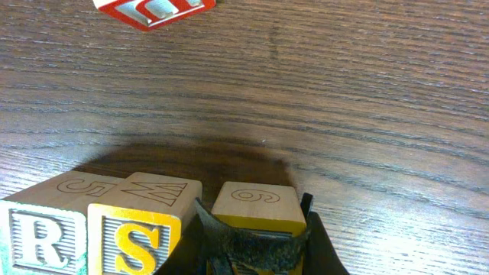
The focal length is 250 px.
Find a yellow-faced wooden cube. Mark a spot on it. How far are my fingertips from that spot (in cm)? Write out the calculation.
Where the fingertips would meet: at (241, 227), depth ~ 9.5 cm
Yellow-faced wooden cube: at (257, 207), depth ~ 8.3 cm
Forward = object depth - fingertip depth = 8.3 - 9.5 = -1.2 cm
Right of the fingertips ~ 0.5 cm
Down from the fingertips ~ -1.1 cm
Distance = sqrt(forward**2 + right**2 + down**2) = sqrt((-1.2)**2 + 0.5**2 + (-1.1)**2) = 1.7 cm
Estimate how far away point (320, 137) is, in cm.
10.2
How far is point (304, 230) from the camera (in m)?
0.07
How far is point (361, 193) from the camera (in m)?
0.10
